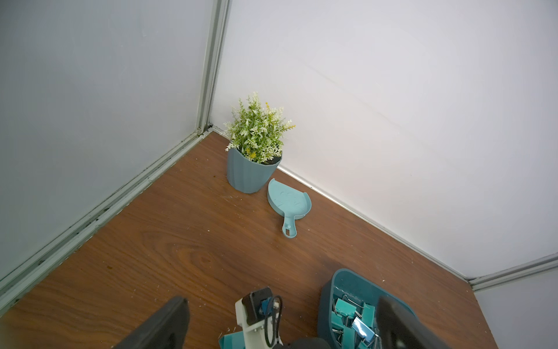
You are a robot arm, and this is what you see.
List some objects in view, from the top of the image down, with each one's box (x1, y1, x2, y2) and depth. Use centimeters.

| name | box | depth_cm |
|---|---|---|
| potted plant | [225, 92, 295, 193] | 43.5 |
| teal plastic bin | [227, 149, 282, 194] | 49.0 |
| light blue dustpan | [267, 178, 311, 238] | 57.5 |
| teal plastic bin | [317, 269, 416, 349] | 48.3 |

